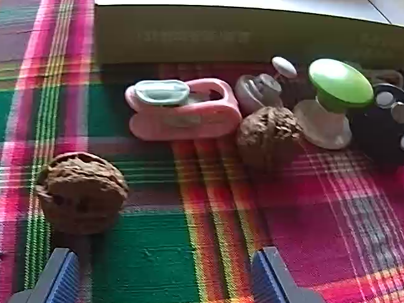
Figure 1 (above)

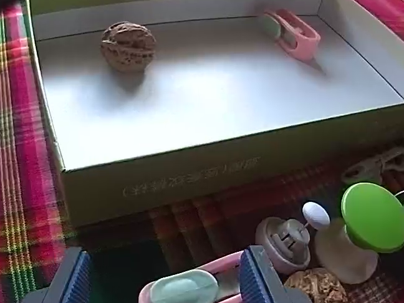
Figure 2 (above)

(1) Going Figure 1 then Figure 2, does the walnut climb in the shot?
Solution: Yes.
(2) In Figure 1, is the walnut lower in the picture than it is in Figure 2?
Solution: Yes.
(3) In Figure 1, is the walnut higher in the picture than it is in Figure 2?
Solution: No.
